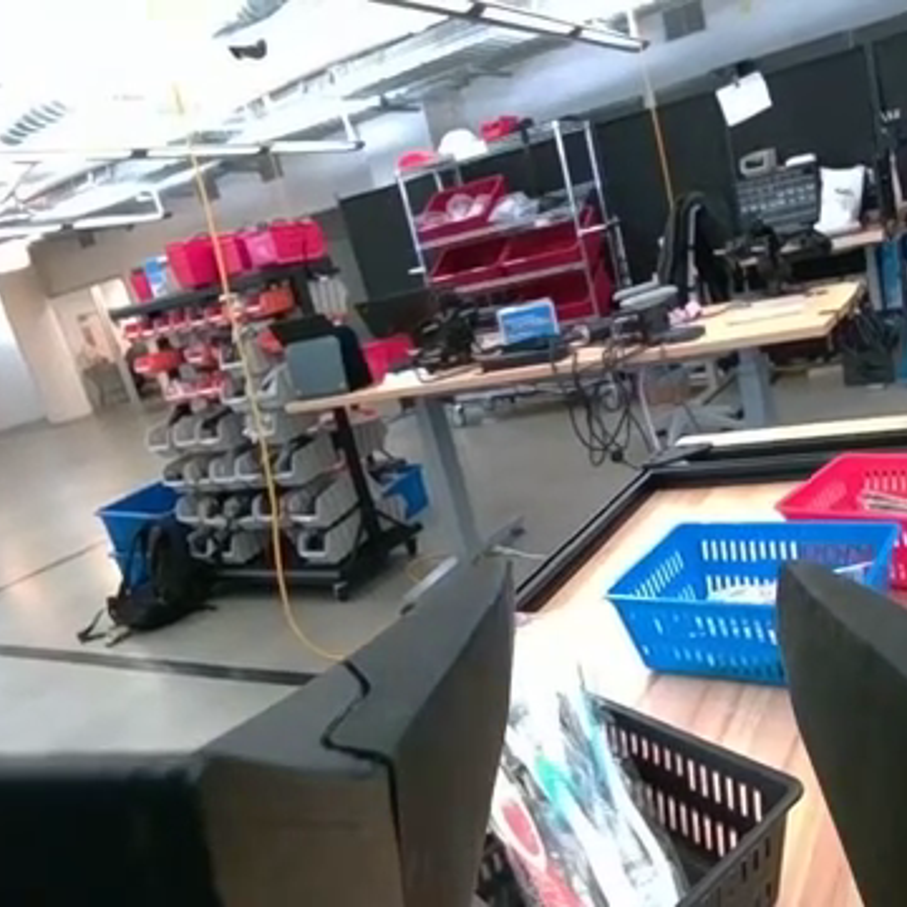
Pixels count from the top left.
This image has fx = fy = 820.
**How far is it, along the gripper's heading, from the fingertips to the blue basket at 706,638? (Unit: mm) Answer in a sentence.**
In the gripper's forward direction, the gap from the tips to the blue basket at 706,638 measures 306 mm.

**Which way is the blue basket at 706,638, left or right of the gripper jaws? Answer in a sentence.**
The blue basket at 706,638 is positioned to the gripper's right.

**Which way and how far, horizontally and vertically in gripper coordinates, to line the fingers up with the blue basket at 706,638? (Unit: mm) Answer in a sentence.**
In the tool frame, pointing the fingers straight at the blue basket at 706,638 calls for a shift of 63 mm right and 198 mm down.

